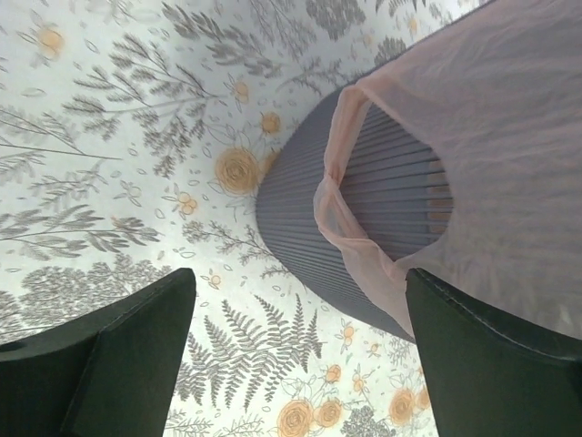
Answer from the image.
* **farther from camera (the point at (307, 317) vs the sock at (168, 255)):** Sock not visible.
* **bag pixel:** (548, 137)
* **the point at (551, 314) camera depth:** 113 mm.
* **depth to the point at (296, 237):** 281 mm.
